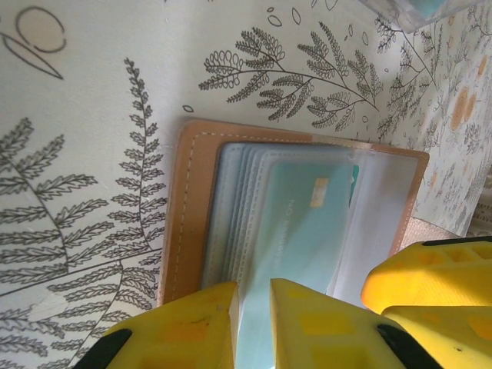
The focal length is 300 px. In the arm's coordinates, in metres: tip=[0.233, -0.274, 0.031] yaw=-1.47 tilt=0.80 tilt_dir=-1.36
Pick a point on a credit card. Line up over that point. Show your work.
Credit card: pixel (300, 223)
Where the gripper would land: (247, 290)
Error right in the picture: about 0.025 m
Error up in the picture: about 0.015 m
Picture right, in the arm's axes = (cos(yaw), sin(yaw)) = (cos(-1.47), sin(-1.47)) = (0.101, -0.995)
Picture up, in the arm's axes = (-sin(yaw), cos(yaw)) = (0.995, 0.101)
Move = error right * picture right + error up * picture up = 0.025 * (0.101, -0.995) + 0.015 * (0.995, 0.101) = (0.017, -0.023) m
New position = tip + move = (0.233, -0.274) + (0.017, -0.023) = (0.250, -0.297) m
Length of the move = sqrt(0.017^2 + (-0.023)^2) = 0.029 m
Lined up before moving (within 0.02 m)? 0.029 >= 0.02, so no
